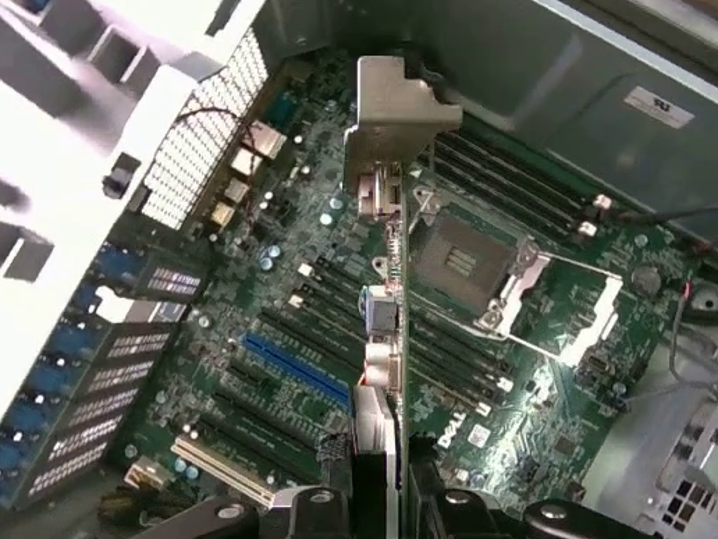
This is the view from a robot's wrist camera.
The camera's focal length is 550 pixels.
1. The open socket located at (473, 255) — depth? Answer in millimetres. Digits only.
369
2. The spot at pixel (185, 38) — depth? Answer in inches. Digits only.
15.8
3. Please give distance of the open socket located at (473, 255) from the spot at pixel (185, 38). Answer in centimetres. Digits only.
25.9
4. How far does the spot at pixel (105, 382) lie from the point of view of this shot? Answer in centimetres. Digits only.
28.7
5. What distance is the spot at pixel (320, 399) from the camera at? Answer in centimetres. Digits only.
36.1
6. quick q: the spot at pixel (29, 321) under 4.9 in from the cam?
No
